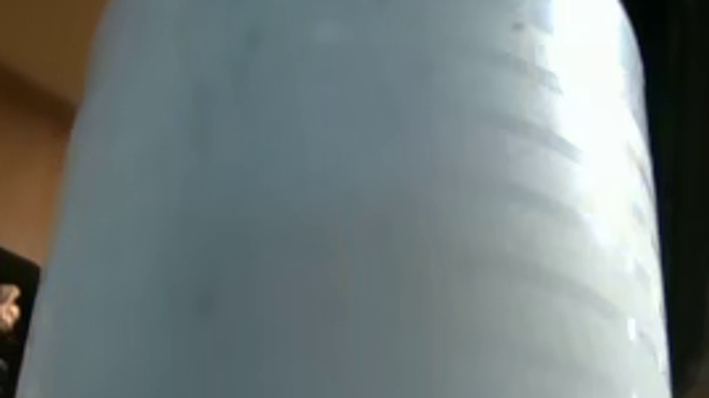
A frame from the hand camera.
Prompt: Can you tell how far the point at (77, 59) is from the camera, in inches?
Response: About 36.0 in from the camera.

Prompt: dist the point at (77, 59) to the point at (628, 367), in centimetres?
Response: Straight line: 91.2 cm.

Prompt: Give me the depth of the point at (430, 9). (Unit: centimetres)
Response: About 8.3 cm.

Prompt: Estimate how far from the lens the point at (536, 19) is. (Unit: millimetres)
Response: That's 89 mm.

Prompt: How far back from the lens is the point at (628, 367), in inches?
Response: It's 3.0 in away.

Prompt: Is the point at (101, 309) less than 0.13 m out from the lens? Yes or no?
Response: Yes

